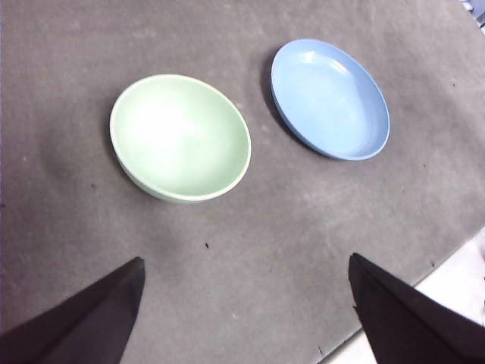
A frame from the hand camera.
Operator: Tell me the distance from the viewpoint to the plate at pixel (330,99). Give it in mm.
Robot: 522 mm
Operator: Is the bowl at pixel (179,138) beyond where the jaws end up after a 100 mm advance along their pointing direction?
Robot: yes
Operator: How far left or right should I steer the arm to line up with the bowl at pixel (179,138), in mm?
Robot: left: 77 mm
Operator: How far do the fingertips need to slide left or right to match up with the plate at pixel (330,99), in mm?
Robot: right: 124 mm
